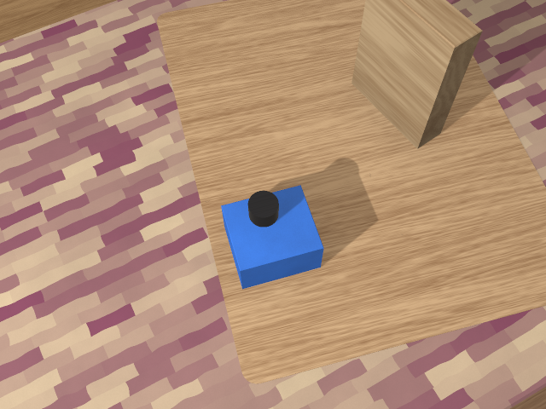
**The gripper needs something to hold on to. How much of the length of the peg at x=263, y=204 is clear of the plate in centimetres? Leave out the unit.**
1.6

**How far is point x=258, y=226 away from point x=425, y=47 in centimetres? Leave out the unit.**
18.4

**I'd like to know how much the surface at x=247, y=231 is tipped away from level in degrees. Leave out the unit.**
0

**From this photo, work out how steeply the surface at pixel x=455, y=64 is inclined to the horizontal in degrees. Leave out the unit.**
90

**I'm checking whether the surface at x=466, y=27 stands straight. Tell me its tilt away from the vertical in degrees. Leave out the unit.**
90

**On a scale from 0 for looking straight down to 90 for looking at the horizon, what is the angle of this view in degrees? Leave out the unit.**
28

